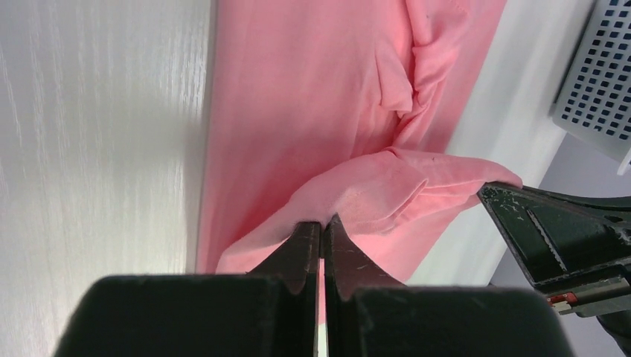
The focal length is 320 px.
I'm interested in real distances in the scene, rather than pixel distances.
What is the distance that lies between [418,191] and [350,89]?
2.82 inches

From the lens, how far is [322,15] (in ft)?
0.511

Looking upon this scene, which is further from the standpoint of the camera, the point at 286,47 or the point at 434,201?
the point at 434,201

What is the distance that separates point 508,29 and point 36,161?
0.342 metres

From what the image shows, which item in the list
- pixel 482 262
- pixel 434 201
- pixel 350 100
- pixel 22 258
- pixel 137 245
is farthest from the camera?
pixel 482 262

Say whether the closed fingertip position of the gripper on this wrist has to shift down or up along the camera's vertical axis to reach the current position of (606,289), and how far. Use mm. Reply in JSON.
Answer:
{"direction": "down", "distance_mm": 52}

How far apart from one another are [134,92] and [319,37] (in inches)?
3.48

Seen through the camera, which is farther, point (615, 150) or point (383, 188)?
point (615, 150)

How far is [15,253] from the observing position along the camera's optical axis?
0.401 feet

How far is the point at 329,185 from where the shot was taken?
6.01 inches

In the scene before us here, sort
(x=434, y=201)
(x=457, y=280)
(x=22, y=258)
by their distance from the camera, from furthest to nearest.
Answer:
(x=457, y=280), (x=434, y=201), (x=22, y=258)

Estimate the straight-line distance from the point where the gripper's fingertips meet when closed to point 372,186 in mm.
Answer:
35

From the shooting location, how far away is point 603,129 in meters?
0.398

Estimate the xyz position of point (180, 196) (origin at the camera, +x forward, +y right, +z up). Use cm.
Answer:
(15.5, -6.8, -0.9)

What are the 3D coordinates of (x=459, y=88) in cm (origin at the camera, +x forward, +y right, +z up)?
(26.3, 11.4, 7.4)

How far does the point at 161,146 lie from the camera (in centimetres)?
13.9

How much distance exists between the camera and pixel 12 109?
105 millimetres

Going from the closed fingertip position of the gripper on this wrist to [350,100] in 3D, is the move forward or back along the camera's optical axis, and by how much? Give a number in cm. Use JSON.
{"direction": "forward", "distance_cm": 3.9}

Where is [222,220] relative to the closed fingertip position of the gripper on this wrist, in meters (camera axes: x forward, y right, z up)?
(0.020, -0.052, -0.003)

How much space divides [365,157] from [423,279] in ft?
0.950

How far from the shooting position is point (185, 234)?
0.166 m

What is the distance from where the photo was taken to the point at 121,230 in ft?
0.473

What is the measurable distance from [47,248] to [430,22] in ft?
0.740

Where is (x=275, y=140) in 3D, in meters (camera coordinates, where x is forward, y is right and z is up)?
(0.169, -0.024, 0.020)

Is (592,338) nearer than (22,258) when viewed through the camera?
No

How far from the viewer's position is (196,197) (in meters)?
0.160

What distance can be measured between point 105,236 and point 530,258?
269mm
